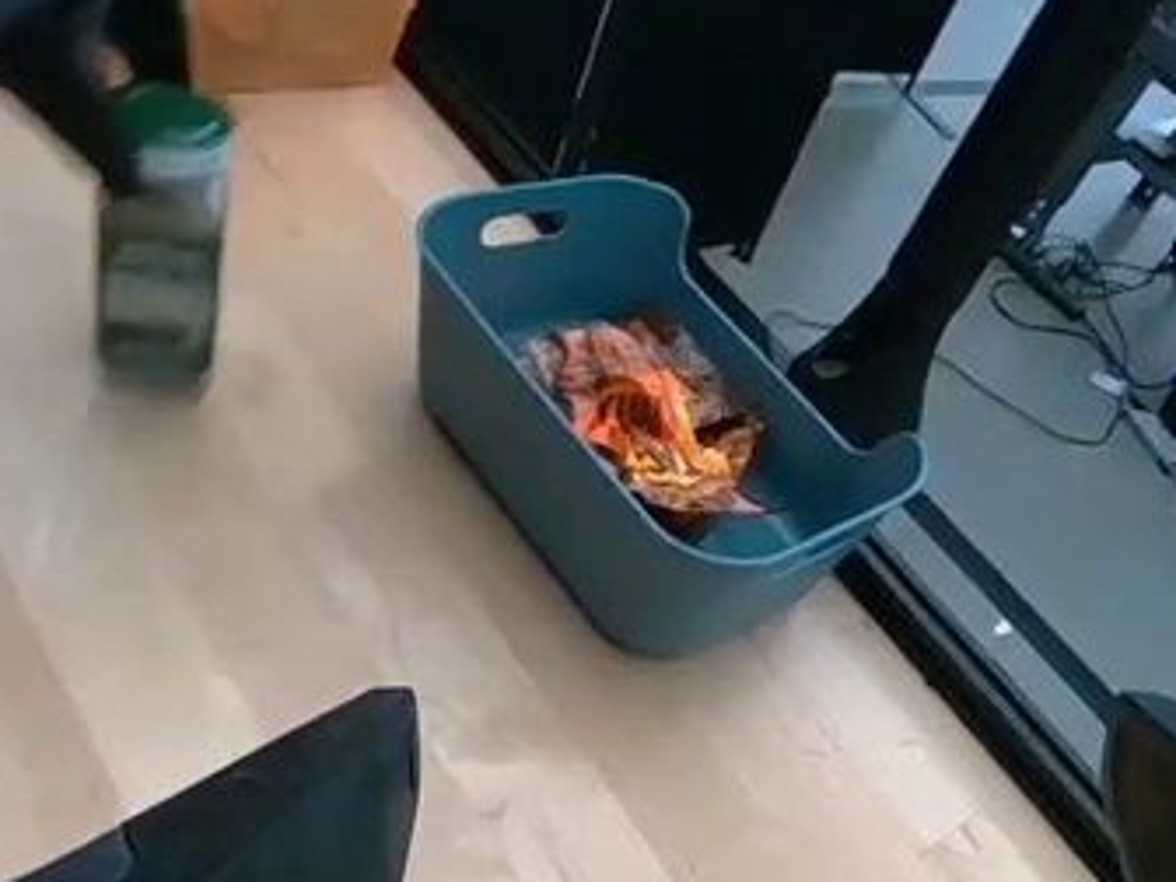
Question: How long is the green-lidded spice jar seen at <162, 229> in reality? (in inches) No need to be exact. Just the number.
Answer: 4

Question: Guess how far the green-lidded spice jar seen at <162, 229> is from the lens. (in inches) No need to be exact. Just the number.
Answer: 16

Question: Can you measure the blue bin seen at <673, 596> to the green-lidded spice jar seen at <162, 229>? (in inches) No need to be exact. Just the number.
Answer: 9

